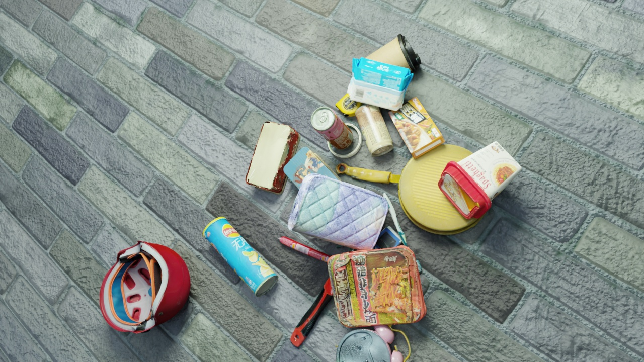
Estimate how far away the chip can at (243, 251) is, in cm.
112.0
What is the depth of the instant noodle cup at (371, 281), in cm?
97.6
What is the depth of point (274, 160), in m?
1.107
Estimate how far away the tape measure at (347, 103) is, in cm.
112.9
